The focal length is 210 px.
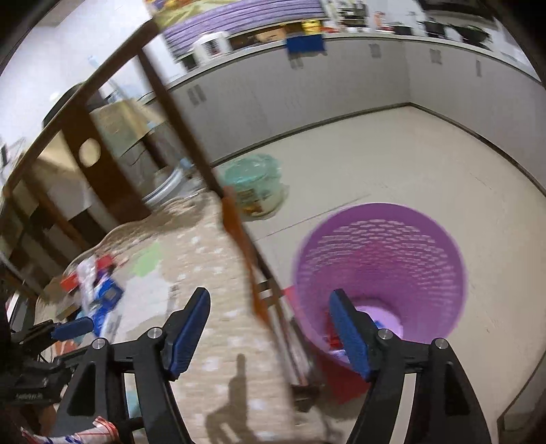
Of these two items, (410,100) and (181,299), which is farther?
(410,100)

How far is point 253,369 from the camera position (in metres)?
0.153

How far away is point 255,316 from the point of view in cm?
19.2

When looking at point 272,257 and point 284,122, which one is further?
point 284,122

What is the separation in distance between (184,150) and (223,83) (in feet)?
4.004

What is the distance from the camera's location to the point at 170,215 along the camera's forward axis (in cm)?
38.6

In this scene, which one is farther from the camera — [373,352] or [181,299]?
[181,299]

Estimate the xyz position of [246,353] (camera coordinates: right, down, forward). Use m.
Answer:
(-0.020, 0.105, 0.165)

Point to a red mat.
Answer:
[345,379]

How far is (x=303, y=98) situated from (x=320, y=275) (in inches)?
59.15

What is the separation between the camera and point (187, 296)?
0.241 meters

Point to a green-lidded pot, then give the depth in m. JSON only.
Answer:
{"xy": [252, 184], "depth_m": 0.832}

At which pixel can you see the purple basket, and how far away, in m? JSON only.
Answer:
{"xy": [379, 246], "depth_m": 0.301}

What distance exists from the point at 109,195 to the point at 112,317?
0.227m

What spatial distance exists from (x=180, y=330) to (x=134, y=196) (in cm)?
35.9

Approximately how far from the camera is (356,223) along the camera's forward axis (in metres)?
0.283

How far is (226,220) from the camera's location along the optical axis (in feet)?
1.089

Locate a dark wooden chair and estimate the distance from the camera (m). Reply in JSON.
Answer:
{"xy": [102, 150], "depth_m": 0.264}

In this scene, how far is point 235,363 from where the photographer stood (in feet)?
0.531

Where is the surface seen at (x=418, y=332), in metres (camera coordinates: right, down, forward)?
(0.227, 0.146, 0.231)

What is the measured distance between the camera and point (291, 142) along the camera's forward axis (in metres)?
1.427
